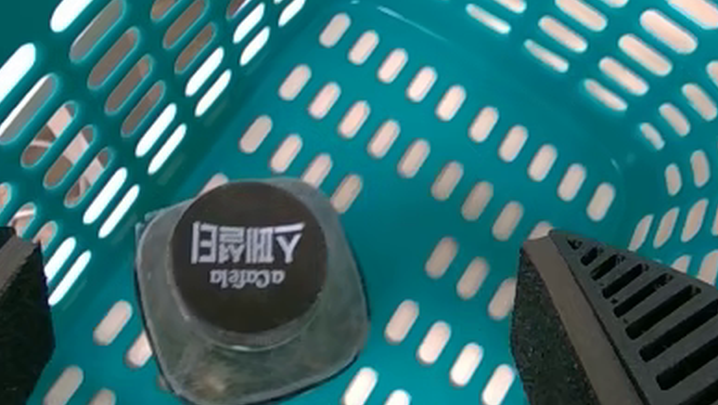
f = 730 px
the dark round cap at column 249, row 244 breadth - 3.7 cm
